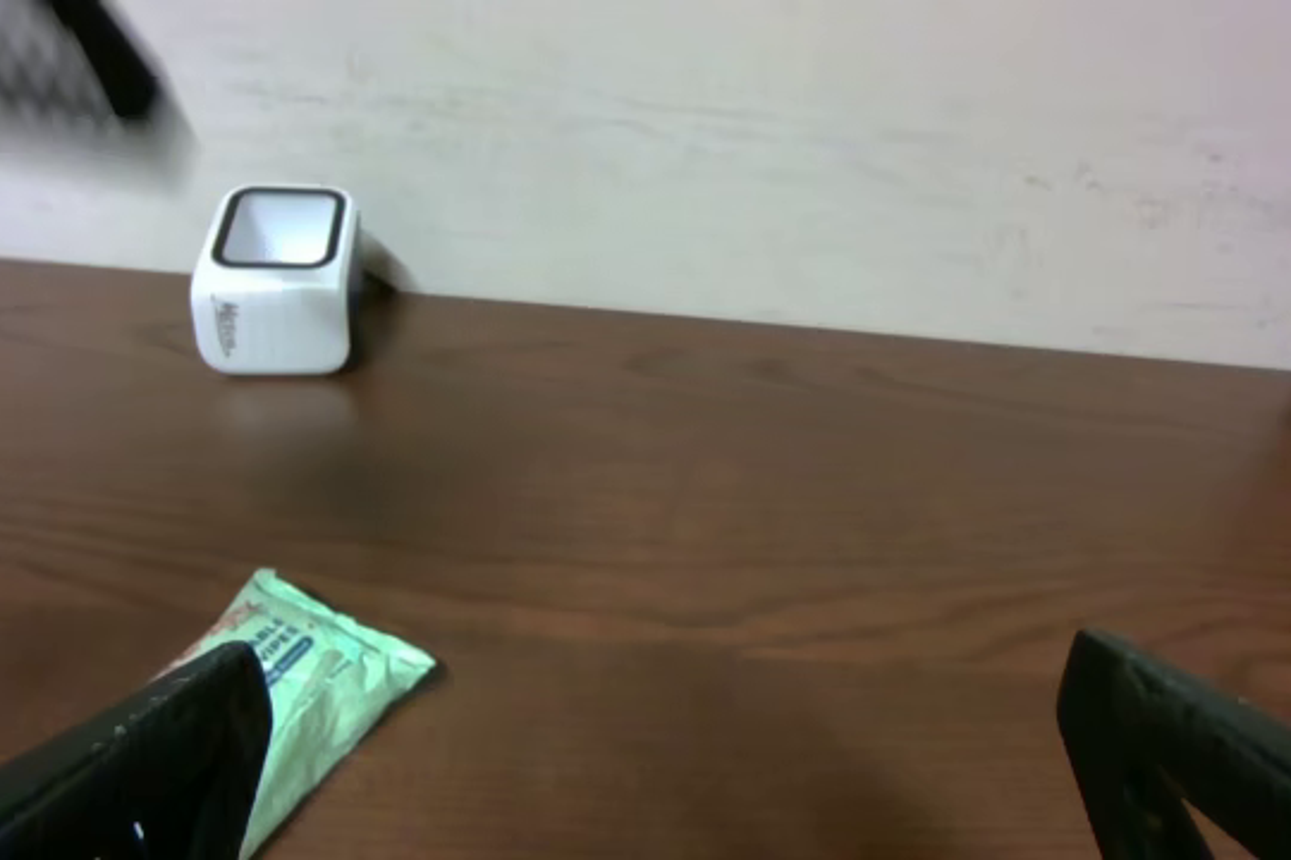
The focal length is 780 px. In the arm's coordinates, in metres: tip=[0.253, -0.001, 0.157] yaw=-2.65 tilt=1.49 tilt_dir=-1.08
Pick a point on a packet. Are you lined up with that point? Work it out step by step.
Packet: pixel (338, 667)
Where the gripper would land if it went straight down: below the picture
Gap right in the picture ≈ -0.100 m
Gap up in the picture ≈ 0.120 m
Picture right, in the arm's axes = (cos(yaw), sin(yaw)) = (cos(-2.65), sin(-2.65)) = (-0.882, -0.472)
Picture up, in the arm's axes = (-sin(yaw), cos(yaw)) = (0.472, -0.882)
Move = gap right × picture right + gap up × picture up = -0.100 × (-0.882, -0.472) + 0.120 × (0.472, -0.882) = (0.145, -0.059) m
Goal = tip + move = (0.253, -0.001) + (0.145, -0.059) = (0.398, -0.060) m
Distance to move = √(0.145² + (-0.059)²) = 0.157 m
Lined up (within 0.02 m)? 0.157 ≥ 0.02, so no
